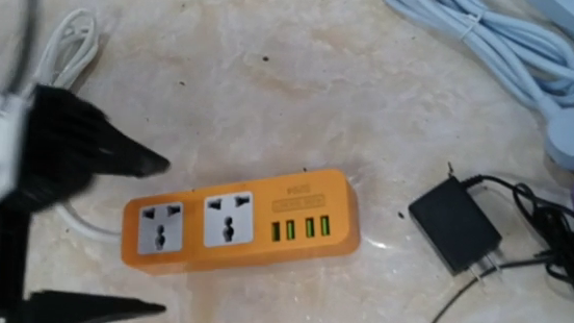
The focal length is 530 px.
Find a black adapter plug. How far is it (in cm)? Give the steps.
Pixel: (454, 224)
Endpoints: (431, 191), (480, 259)
Apparent span = √((480 - 431)² + (259 - 191)²) = 84 px
Actual span ≈ 5.0 cm
Distance = focal length × actual span / apparent span = 530 × 5.0 / 84 = 31.5 cm
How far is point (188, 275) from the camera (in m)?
0.368
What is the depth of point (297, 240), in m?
0.320
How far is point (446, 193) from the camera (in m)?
0.310
